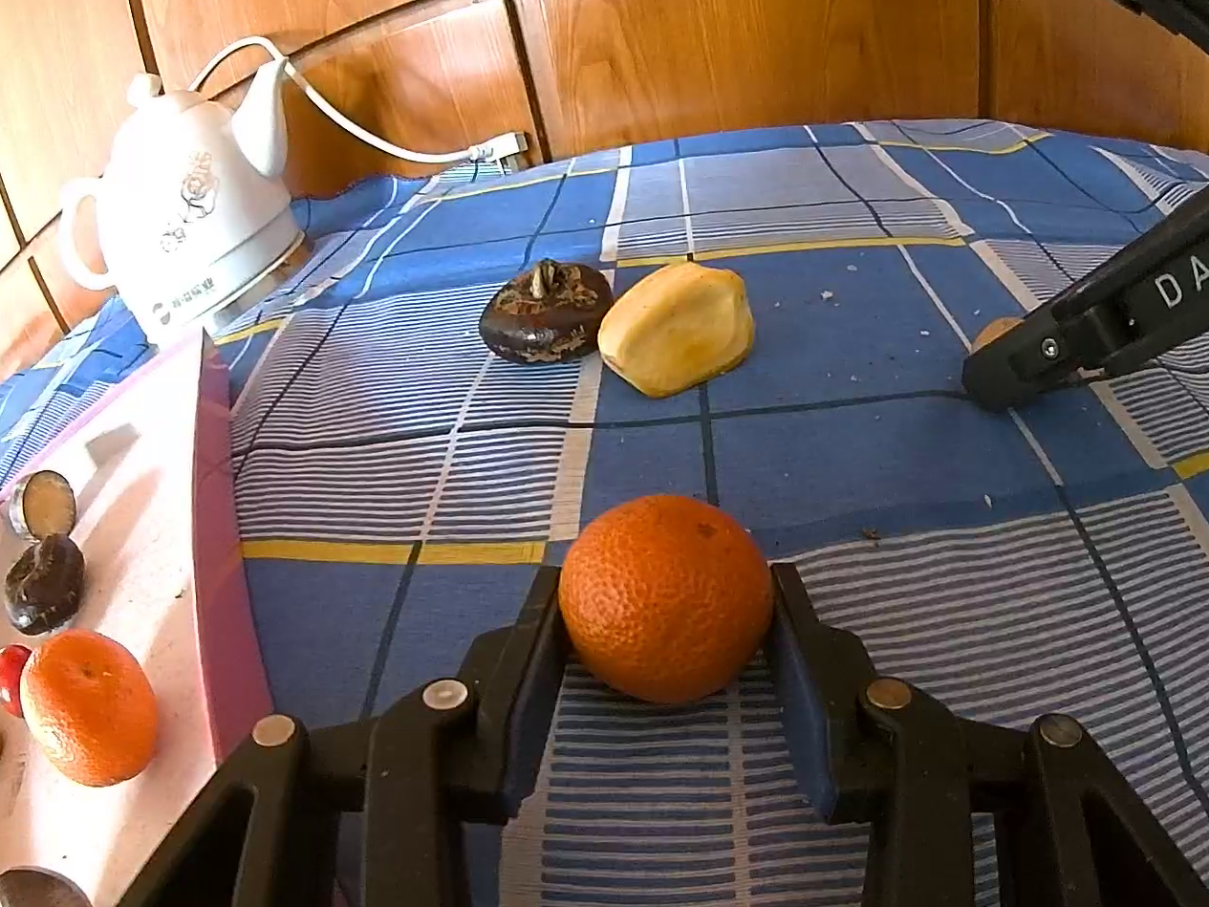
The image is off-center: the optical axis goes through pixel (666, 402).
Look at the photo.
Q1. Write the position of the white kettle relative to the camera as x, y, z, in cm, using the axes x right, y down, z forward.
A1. [-29.1, -13.0, 25.7]

